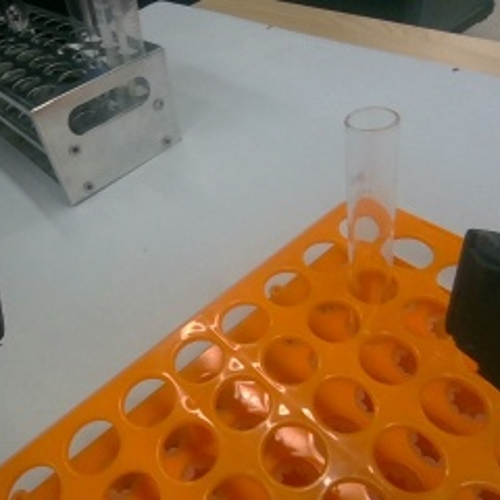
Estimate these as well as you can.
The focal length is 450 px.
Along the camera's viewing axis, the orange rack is 14.4 cm out.
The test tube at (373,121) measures 1.4 cm across.
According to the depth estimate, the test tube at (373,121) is 12.7 cm from the camera.
